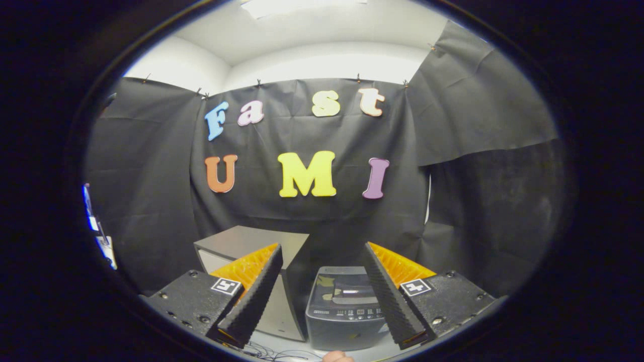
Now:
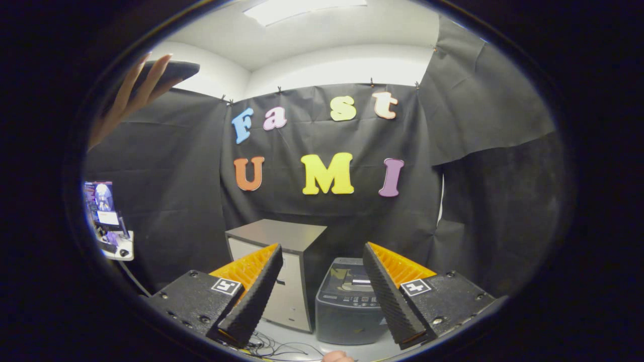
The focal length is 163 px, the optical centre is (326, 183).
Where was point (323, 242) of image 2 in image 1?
[307, 248]
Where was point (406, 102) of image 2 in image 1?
[394, 100]
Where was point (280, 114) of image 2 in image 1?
[257, 109]
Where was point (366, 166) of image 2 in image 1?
[349, 166]
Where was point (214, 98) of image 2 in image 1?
[189, 92]
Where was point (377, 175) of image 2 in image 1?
[361, 175]
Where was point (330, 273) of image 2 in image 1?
[316, 283]
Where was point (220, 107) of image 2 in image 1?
[194, 101]
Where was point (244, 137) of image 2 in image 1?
[217, 133]
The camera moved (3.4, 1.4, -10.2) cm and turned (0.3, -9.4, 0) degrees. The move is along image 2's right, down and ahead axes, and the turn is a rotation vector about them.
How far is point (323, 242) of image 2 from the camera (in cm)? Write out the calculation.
Same point in image 1: (307, 248)
Lens distortion: too large to triangulate
Depth by eye ~ 72.2 cm
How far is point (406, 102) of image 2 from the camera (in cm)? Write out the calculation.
Same point in image 1: (394, 100)
Lens distortion: too large to triangulate
Depth by eye ~ 95.9 cm
